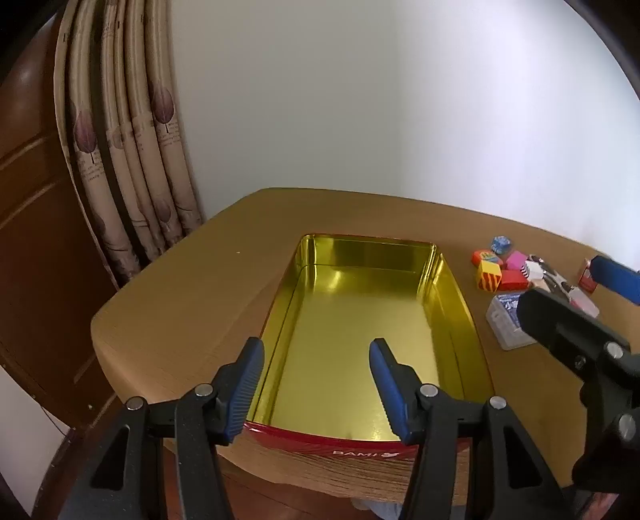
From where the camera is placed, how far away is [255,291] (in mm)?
322

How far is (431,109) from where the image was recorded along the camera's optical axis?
41.1cm

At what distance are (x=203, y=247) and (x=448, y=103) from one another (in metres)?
0.604

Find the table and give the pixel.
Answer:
(179,304)

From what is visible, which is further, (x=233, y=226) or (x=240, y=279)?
(x=233, y=226)

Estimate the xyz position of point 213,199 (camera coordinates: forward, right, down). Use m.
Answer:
(0.797, -0.383, -0.280)

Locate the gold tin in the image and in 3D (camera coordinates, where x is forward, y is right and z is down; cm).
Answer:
(359, 319), at (28.1, 4.8, 5.0)

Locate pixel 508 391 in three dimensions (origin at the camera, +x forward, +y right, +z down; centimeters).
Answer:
(17.2, 19.2, 11.5)

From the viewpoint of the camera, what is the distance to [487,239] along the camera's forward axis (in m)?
0.383

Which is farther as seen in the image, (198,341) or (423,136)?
(423,136)

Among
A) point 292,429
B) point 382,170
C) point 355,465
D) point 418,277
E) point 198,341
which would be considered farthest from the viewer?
point 382,170

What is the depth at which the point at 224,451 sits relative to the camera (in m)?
0.162

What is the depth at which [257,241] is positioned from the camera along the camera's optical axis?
16.80 inches

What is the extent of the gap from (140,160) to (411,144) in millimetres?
802

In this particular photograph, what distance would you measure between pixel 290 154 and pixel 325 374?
22.69 inches

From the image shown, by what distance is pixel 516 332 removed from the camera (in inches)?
8.03

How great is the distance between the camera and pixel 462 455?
134mm

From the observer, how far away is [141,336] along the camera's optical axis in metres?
0.255

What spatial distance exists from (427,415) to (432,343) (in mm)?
204
